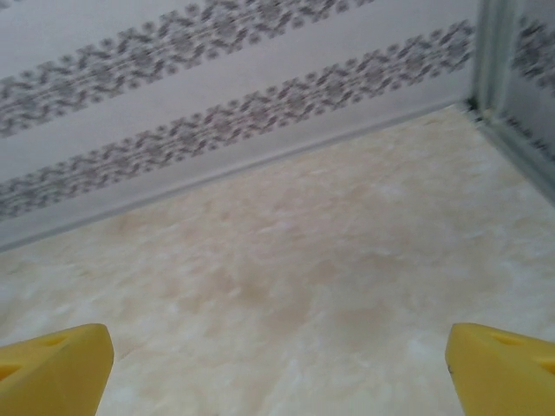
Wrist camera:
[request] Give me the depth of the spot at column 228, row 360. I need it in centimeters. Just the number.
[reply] 34.7
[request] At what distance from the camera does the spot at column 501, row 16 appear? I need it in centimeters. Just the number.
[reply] 43.4
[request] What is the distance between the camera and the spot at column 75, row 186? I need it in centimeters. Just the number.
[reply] 57.6
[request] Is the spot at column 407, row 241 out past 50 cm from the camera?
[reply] no
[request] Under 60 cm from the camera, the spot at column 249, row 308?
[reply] yes
